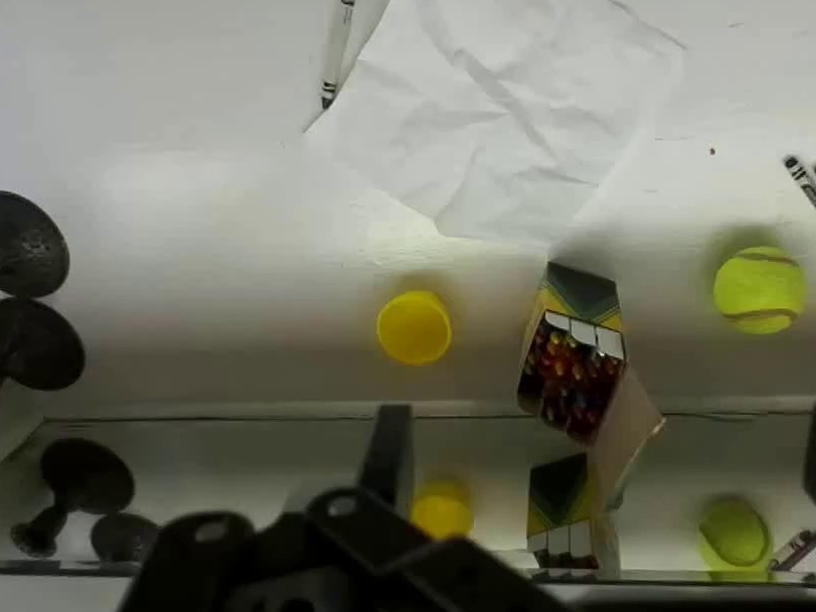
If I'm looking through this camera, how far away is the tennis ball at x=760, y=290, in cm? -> 51.0
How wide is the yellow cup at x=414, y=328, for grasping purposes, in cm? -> 6.1
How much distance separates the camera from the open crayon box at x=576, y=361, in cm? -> 49.7
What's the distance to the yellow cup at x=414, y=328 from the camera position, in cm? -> 59.4
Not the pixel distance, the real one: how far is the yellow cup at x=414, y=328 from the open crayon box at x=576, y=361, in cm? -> 15.4
